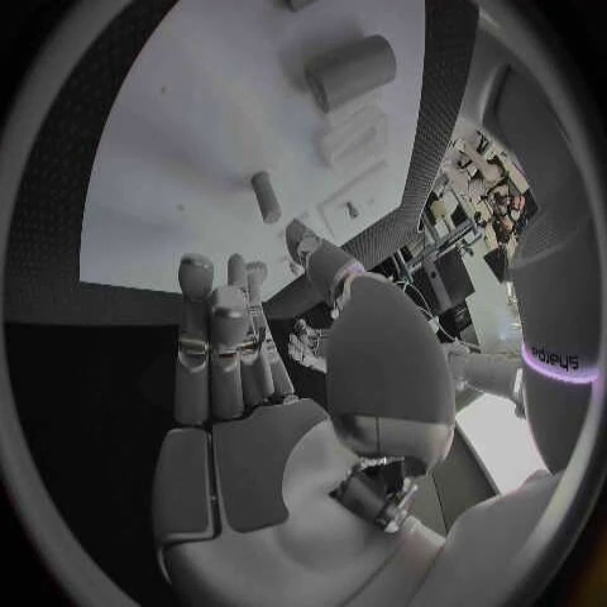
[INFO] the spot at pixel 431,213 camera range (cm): 98
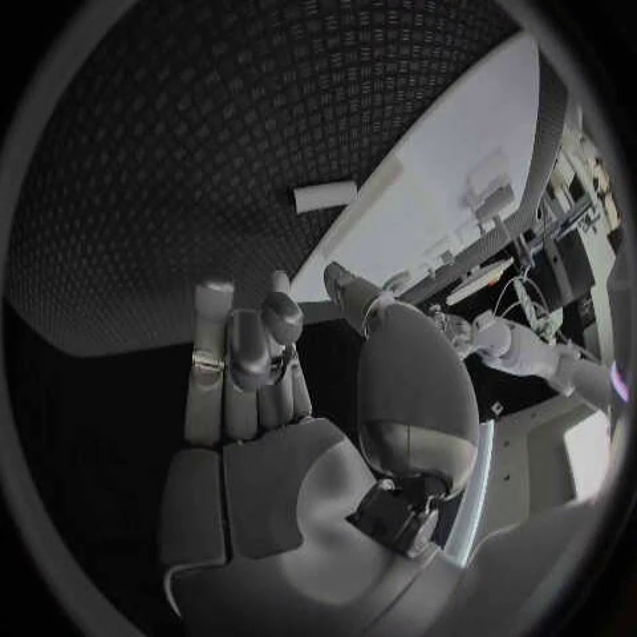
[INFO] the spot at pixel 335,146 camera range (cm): 10
